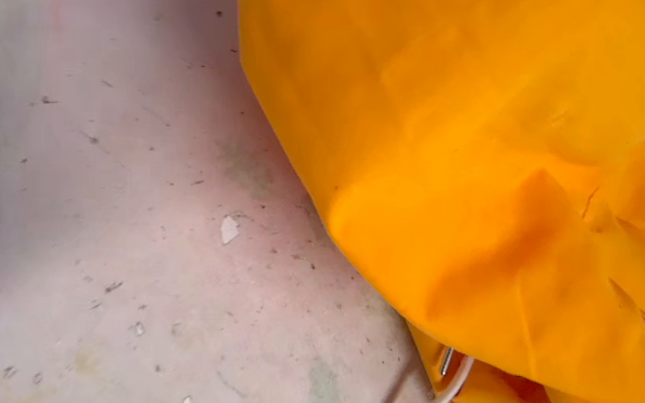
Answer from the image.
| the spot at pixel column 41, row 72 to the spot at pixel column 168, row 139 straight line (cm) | 6 |
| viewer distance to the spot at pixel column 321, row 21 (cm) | 17 |
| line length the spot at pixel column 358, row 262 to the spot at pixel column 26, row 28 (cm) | 17 |
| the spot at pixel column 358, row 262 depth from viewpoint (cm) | 19 |
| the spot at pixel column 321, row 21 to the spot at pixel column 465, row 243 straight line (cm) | 9 |
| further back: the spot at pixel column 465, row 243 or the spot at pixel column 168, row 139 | spot at pixel column 168, row 139 |
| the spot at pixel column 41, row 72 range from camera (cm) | 21 |
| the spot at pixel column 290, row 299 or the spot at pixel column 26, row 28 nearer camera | spot at pixel column 26, row 28 |
